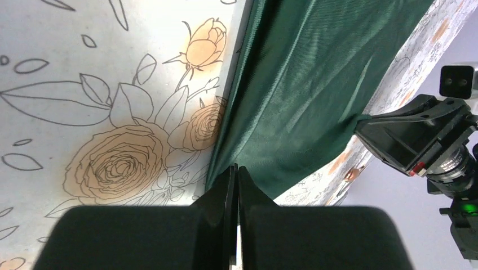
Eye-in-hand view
end effector to the dark green satin-like cloth napkin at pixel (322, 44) axial = 5.6 centimetres
the dark green satin-like cloth napkin lateral displacement relative to the gripper = Right 5.2 centimetres
